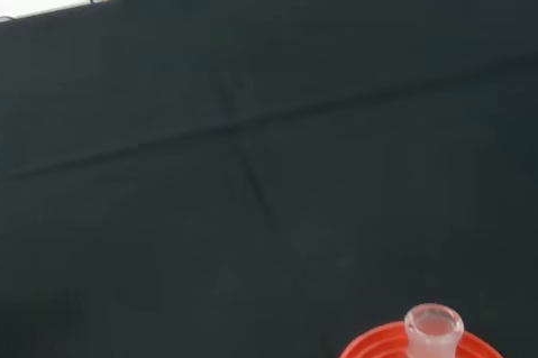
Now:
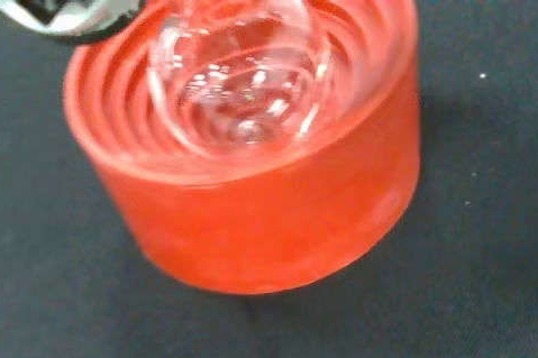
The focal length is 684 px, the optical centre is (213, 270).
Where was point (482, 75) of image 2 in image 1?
out of view
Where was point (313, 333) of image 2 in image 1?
out of view
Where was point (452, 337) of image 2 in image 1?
out of view
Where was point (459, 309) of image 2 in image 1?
out of view
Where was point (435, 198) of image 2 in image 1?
out of view
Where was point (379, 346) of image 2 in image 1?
out of view
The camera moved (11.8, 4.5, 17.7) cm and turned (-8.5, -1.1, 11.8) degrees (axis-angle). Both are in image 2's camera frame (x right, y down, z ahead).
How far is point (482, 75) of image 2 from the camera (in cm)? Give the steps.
Same point in image 1: out of view, so can't triangulate
Depth by eye: about 22.3 cm
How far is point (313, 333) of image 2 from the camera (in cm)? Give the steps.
Same point in image 1: out of view, so can't triangulate
Depth by eye: about 18.6 cm
